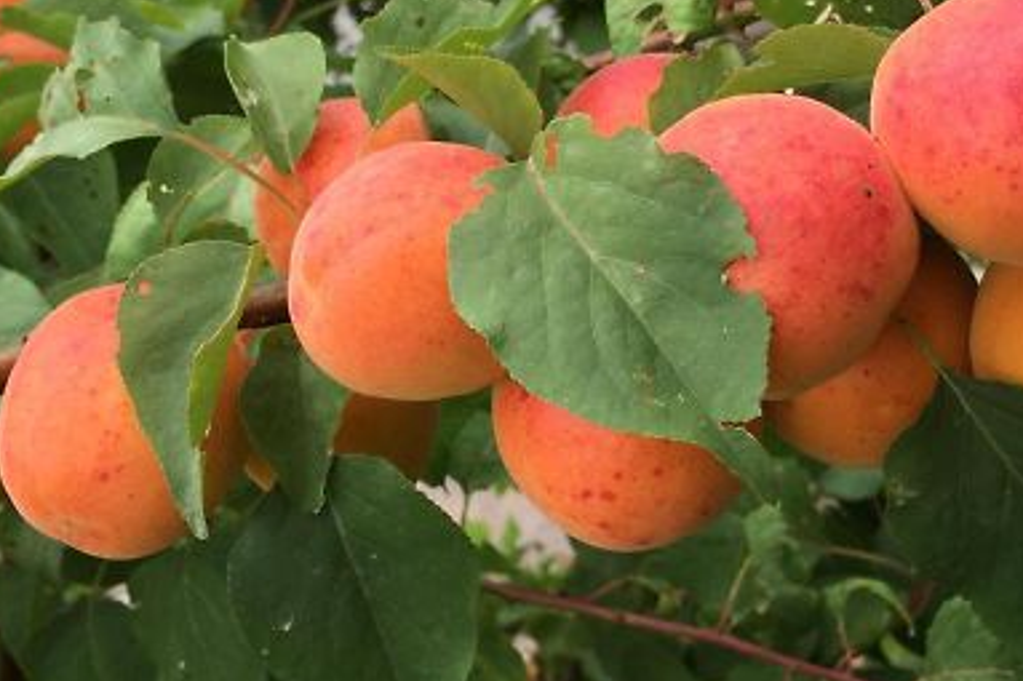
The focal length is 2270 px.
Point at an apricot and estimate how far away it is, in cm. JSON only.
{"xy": [807, 225], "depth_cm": 38.5}
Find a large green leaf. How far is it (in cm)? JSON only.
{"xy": [615, 284], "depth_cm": 38.7}
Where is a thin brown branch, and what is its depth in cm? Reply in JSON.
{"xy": [706, 639], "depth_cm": 61.3}
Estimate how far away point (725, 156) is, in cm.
39.1
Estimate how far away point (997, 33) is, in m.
0.38
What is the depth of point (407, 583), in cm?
45.5
